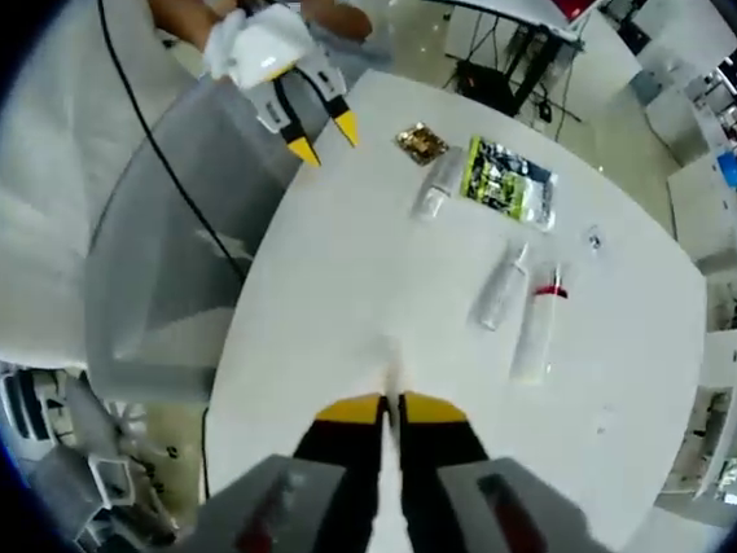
**Point (470, 93) — depth?**
1205 mm

**Point (567, 74) — depth?**
1053 mm

**Point (371, 101) — depth?**
367 mm

**Point (352, 279) — depth?**
316 mm

**Point (561, 225) — depth?**
339 mm

**Point (275, 253) — depth?**
319 mm

**Find the distance between point (479, 332) and the camera.**
308 mm

